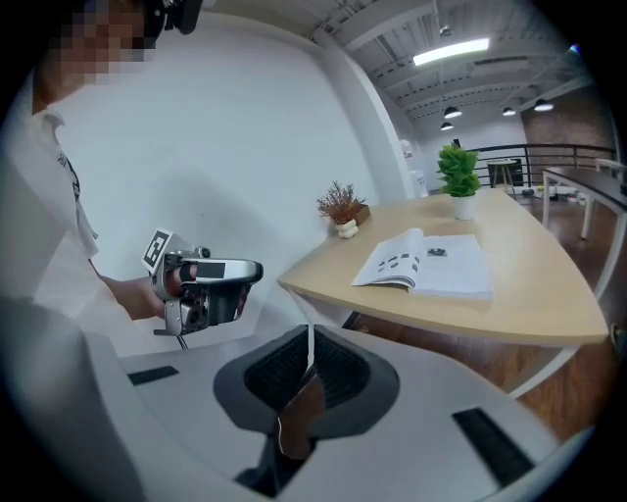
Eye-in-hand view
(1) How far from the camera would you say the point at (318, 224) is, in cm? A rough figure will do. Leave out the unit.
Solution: 87
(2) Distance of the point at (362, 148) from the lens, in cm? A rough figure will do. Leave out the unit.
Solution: 128
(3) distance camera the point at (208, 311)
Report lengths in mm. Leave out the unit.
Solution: 182
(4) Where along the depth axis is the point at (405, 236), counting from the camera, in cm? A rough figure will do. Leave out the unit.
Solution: 45
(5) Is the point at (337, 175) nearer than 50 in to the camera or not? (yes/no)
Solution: Yes.
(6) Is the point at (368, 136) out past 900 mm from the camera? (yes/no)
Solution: Yes.
